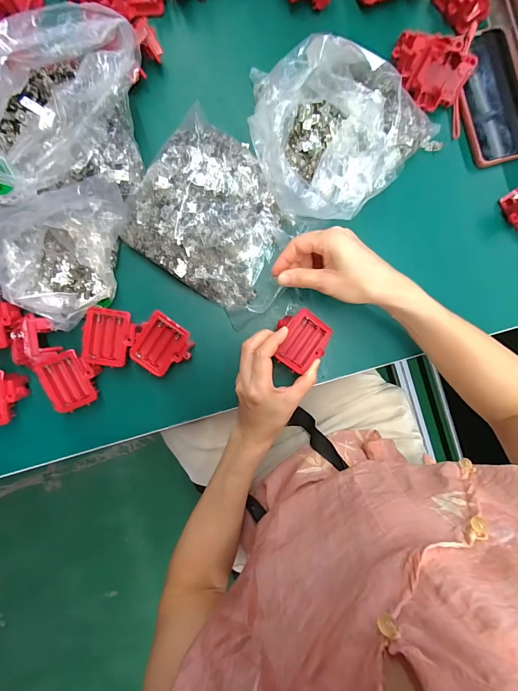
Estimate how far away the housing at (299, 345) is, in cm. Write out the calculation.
Opposite edges: (317, 317), (281, 363)
Physical span ≈ 6.9 cm
Span in the image = sqrt((317 - 281)^2 + (363 - 317)^2) = 58 px
Focal length ≈ 320 px
Depth = focal length * physical span / span in the image = 320 * 6.9 / 58 = 38.1 cm
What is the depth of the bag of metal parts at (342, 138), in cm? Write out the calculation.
Opposite edges: (251, 71), (356, 214)
Physical span ≈ 20.5 cm
Span in the image = sqrt((356 - 251)^2 + (214 - 71)^2) = 177 px
Depth = focal length * physical span / span in the image = 320 * 20.5 / 177 = 37.1 cm
